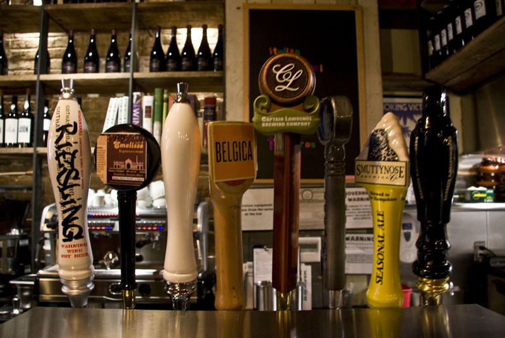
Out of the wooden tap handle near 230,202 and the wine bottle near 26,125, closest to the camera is the wooden tap handle.
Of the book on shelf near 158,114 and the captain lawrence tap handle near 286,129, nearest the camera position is the captain lawrence tap handle.
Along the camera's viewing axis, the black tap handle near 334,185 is 54 centimetres out.
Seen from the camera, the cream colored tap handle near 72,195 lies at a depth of 55 centimetres.
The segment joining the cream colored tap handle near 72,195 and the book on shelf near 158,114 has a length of 158 centimetres.
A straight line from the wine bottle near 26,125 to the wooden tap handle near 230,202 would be 212 centimetres long.
